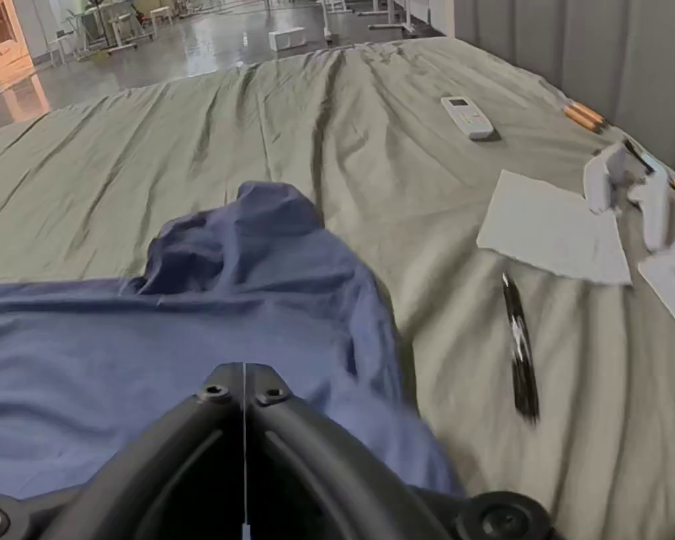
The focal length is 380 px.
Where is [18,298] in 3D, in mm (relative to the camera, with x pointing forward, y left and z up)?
(314, 346, -47)

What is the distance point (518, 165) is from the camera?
0.46 meters

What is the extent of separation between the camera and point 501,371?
0.904 ft

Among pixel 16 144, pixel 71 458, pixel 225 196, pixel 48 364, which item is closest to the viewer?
pixel 71 458

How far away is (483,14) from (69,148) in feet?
3.38

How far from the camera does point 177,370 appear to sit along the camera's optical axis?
27.9 centimetres

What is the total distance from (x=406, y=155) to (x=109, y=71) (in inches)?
171.33

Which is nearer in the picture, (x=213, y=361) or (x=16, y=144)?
(x=213, y=361)

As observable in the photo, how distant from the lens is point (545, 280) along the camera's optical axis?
1.084 feet

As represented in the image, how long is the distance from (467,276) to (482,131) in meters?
0.28

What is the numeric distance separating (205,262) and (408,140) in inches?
13.26

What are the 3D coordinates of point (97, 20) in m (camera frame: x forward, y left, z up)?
(4.156, 3.652, 3.917)

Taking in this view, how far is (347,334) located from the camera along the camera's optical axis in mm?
297

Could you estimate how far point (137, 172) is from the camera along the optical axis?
1.652ft

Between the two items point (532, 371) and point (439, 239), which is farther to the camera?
point (439, 239)

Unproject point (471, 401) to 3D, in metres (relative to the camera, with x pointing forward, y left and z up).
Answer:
(0.261, -0.101, -0.097)

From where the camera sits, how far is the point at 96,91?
9.217 feet

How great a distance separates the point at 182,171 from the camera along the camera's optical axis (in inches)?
19.52

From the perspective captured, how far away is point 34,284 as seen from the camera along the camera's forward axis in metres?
0.33

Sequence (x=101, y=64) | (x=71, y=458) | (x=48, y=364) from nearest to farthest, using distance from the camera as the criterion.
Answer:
(x=71, y=458) < (x=48, y=364) < (x=101, y=64)

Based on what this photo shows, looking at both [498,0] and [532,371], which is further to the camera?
[498,0]

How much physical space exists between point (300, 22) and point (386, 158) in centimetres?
433.2

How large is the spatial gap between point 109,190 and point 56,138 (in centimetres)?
39.6
